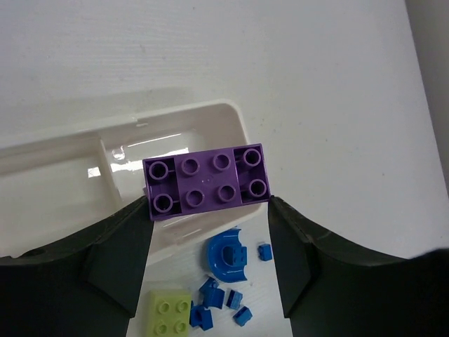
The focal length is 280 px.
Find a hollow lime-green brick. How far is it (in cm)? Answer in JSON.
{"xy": [169, 312], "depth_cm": 22.1}
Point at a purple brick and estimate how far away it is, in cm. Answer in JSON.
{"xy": [192, 182], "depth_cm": 13.6}
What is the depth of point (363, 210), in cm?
37.8
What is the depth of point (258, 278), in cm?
28.7
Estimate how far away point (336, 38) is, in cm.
39.4
